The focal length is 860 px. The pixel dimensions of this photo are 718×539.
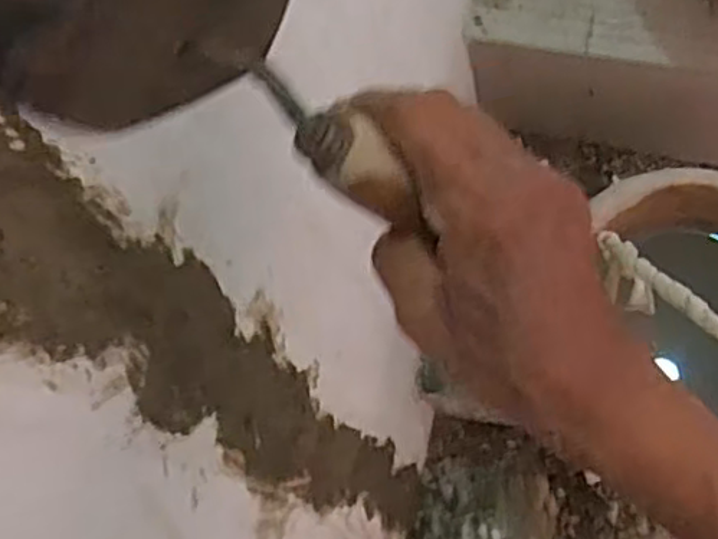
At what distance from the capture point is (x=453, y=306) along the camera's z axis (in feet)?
0.998

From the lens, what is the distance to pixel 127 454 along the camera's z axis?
1.281 feet

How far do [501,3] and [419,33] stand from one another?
180 mm

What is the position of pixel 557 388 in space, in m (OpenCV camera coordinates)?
(0.072, 0.042, 0.305)

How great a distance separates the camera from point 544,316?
11.89 inches

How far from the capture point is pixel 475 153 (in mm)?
298

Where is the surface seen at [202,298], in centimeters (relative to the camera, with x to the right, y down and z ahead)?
(-6.8, 1.1, 41.9)

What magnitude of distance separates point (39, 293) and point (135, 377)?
0.079 m

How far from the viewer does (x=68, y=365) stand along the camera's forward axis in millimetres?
336

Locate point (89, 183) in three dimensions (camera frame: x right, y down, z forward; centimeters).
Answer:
(-9.1, -3.2, 32.2)

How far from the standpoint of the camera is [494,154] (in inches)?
11.90

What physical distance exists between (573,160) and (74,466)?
69.0cm

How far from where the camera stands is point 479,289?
0.979 feet

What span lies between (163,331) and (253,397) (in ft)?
0.396

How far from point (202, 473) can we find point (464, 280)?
21.9 centimetres

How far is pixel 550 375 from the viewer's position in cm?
30.4

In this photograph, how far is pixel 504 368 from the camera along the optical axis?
305mm
